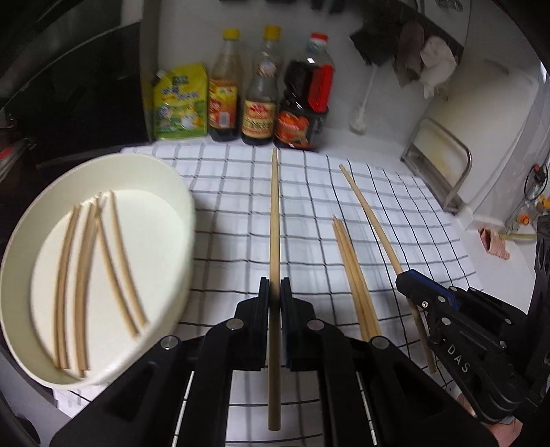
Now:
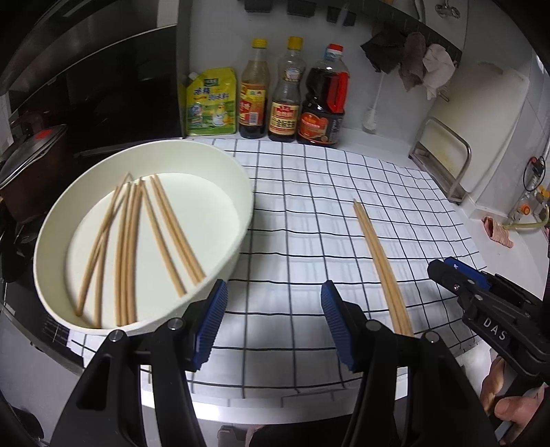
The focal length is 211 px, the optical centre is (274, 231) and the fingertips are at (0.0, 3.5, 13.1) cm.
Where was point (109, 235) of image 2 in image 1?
[67, 262]
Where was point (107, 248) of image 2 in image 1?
[65, 278]
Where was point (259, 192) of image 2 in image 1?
[221, 209]
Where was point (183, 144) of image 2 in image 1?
[133, 159]
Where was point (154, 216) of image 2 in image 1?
[104, 242]
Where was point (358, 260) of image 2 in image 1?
[332, 291]
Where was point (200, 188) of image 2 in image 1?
[152, 209]
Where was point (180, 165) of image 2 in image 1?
[132, 182]
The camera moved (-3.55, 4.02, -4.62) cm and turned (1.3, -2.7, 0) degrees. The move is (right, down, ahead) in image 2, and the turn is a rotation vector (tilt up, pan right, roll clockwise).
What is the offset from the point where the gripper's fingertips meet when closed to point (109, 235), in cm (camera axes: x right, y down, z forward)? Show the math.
In image 1: (67, 262)
Lens distortion: too large to triangulate
Depth ≈ 21.8 cm
Right of the camera ≈ -22.1 cm
Down from the camera ≈ 0.6 cm
From the fingertips = (right, down, depth) - fingertips = (-22.1, 0.6, 21.8) - (0.0, 3.5, 13.1) = (-22.1, -2.9, 8.7) cm
Would the fingertips close on that exact spot? no
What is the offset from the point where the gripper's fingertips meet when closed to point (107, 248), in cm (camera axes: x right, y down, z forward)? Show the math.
In image 1: (65, 278)
Lens distortion: too large to triangulate
Depth ≈ 20.5 cm
Right of the camera ≈ -21.2 cm
Down from the camera ≈ 2.1 cm
From the fingertips = (right, down, depth) - fingertips = (-21.2, 2.1, 20.5) - (0.0, 3.5, 13.1) = (-21.2, -1.4, 7.4) cm
Would the fingertips close on that exact spot? no
